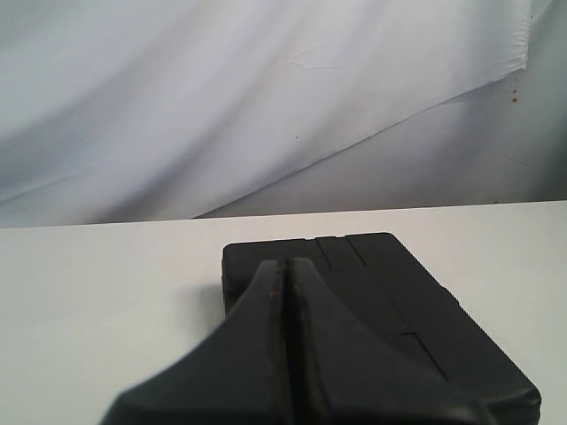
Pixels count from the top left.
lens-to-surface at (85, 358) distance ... 41 centimetres
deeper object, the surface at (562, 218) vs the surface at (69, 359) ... the surface at (562, 218)
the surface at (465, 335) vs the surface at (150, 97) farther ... the surface at (150, 97)
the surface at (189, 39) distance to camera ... 79 centimetres
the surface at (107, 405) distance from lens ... 36 centimetres
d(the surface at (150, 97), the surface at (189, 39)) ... 13 centimetres
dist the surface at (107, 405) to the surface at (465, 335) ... 30 centimetres
